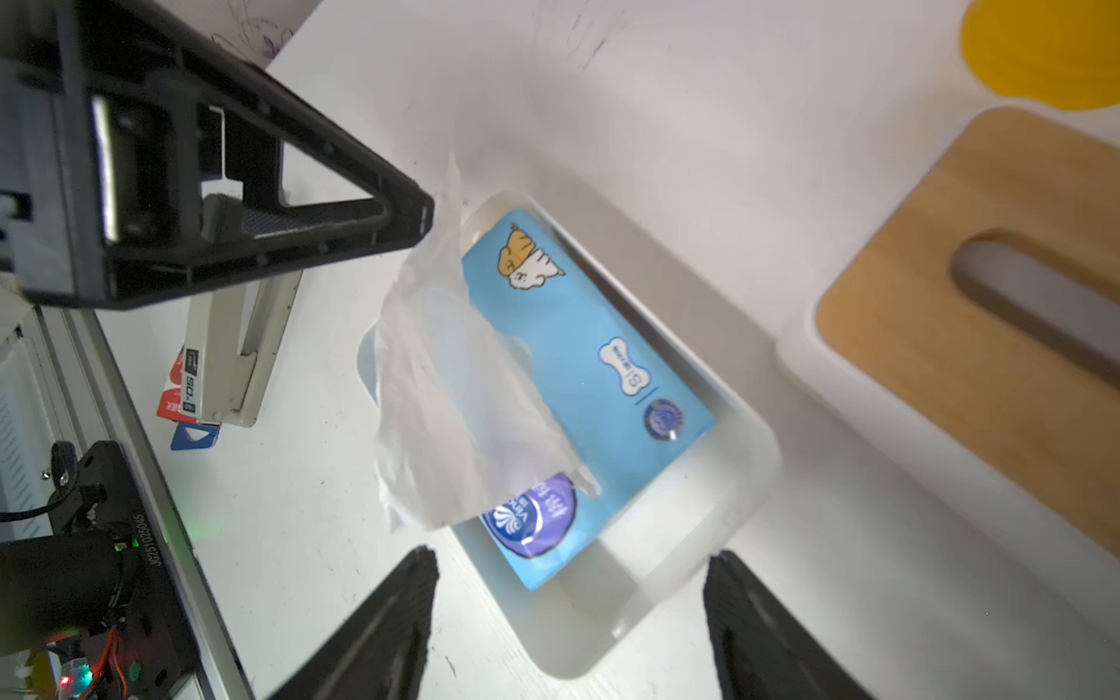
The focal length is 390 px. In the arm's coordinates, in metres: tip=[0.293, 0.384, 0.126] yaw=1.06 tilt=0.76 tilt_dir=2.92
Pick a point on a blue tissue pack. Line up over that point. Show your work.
Blue tissue pack: at (632, 416)
Where the gripper would land: (605, 532)
Error right in the image ≈ 0.012 m
Error up in the image ≈ 0.040 m
Image right, in the arm's axes = (cos(yaw), sin(yaw)) = (cos(1.06), sin(1.06)) = (0.489, 0.872)
Image up, in the arm's axes = (-sin(yaw), cos(yaw)) = (-0.872, 0.489)
Move = error right * image right + error up * image up = 0.012 * (0.489, 0.872) + 0.040 * (-0.872, 0.489) = (-0.029, 0.030) m
New position = tip + move = (0.293, 0.384) + (-0.029, 0.030) = (0.264, 0.414) m
Distance to move = sqrt((-0.029)^2 + 0.030^2) = 0.042 m
Lined up before the move (within 0.02 m)? 0.042 >= 0.02, so no
